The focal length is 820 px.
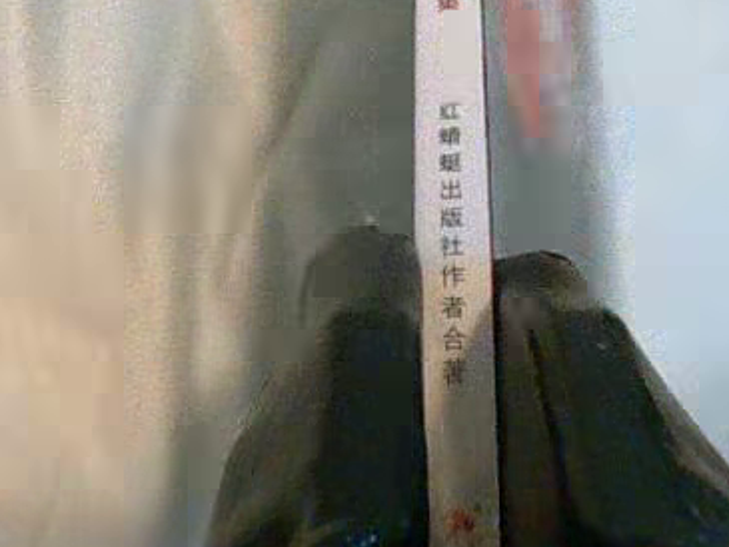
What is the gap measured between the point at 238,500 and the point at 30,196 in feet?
0.358

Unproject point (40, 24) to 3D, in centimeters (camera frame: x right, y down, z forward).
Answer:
(-6.9, -5.3, 16.9)

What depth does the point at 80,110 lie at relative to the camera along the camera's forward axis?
16.5 cm

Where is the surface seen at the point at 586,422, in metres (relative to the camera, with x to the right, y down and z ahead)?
(0.018, 0.012, 0.065)

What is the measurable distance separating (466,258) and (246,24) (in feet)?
0.424

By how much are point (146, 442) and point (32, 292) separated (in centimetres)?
3.4

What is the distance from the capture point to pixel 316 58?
0.196m

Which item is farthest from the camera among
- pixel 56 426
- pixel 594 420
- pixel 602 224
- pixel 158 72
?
pixel 602 224

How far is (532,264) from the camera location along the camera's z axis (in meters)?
0.083

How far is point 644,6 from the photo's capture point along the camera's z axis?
0.265m

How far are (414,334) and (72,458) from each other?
0.093 meters

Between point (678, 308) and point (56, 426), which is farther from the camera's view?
point (678, 308)

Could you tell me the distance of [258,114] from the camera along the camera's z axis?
183 millimetres

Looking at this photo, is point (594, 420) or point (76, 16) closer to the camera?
point (594, 420)

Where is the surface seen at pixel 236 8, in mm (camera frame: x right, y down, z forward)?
(-31, -64, 191)

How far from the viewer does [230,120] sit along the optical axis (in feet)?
0.589

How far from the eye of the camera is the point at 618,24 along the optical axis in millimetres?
254

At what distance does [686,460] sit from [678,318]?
6.82 inches

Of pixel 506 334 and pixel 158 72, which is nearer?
pixel 506 334

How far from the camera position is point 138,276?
15.8cm

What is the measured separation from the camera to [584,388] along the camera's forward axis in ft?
0.220

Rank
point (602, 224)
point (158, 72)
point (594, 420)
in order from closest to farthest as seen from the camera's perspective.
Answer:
point (594, 420) < point (158, 72) < point (602, 224)
